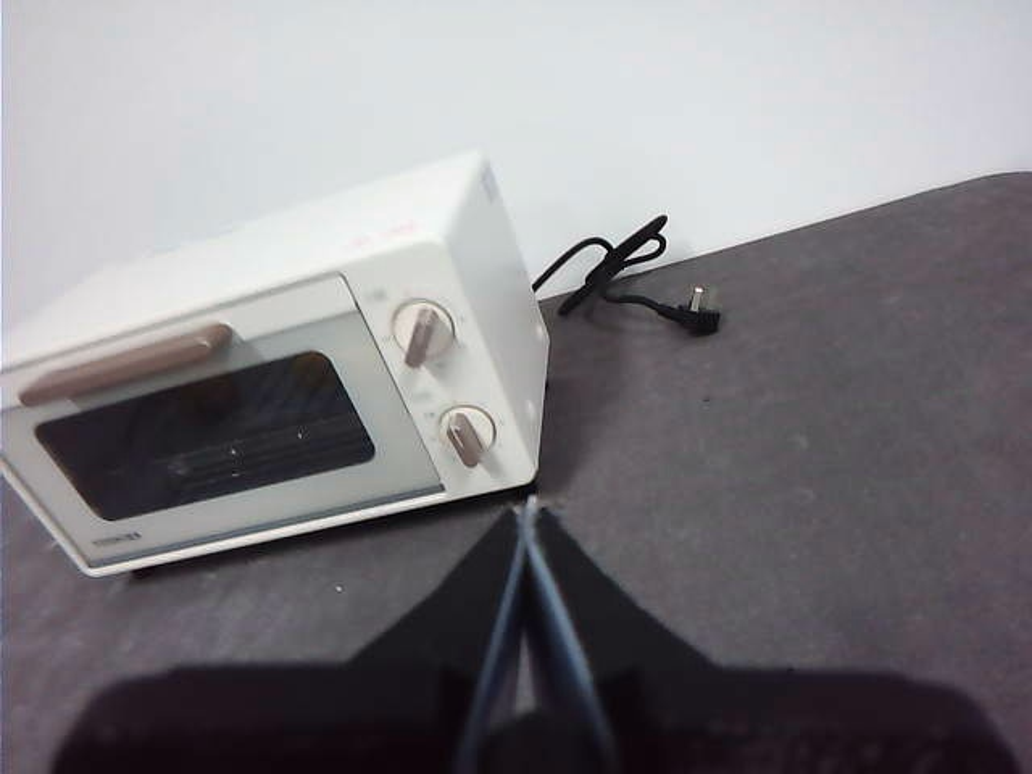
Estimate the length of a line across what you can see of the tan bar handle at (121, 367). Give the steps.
Actual size ≈ 13.8 cm
Edge pixels: (19, 398), (231, 335)
Apparent size = √((231 - 19)² + (398 - 335)²) = 221 px
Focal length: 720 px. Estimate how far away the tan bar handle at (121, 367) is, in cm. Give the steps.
Depth = focal length × actual size / apparent size = 720 × 13.8 / 221 = 45.0 cm
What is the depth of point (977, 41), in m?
0.665
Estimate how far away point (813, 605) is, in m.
0.367
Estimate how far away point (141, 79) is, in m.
0.705
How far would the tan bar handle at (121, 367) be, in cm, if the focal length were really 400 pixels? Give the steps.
Depth = focal length × actual size / apparent size = 400 × 13.8 / 221 = 25.0 cm
